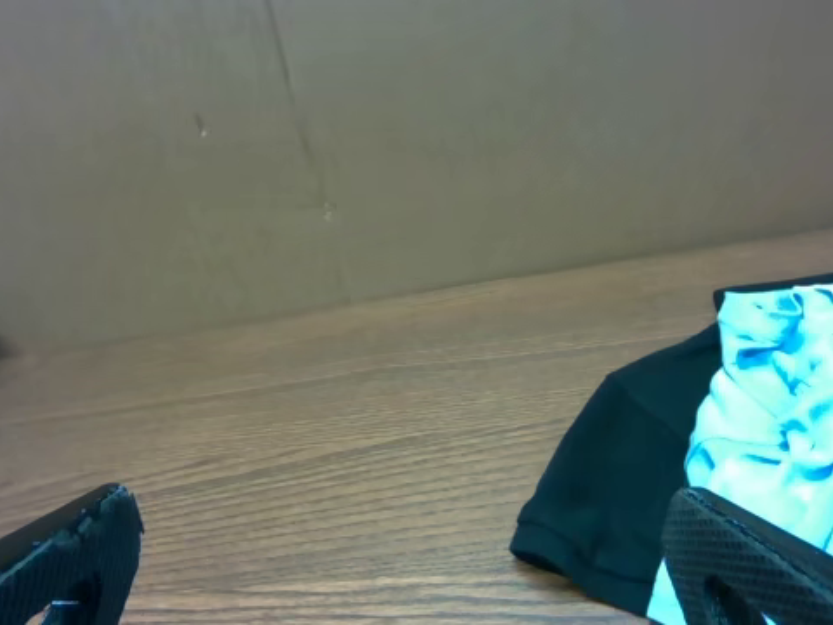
How far must I push the gripper forward so the fingertips line up with the black garment seen at <592, 513>, in millimetres?
Answer: 164 mm
Test item: indicate whether the light blue T-shirt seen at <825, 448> is located left or right of the gripper.
Answer: right
Tell me the sideways offset of the black garment seen at <592, 513> relative to the end effector. (in millimetres)
Answer: right by 105 mm
how much further forward from the gripper tips to the light blue T-shirt
(in millimetres)
Answer: 153 mm
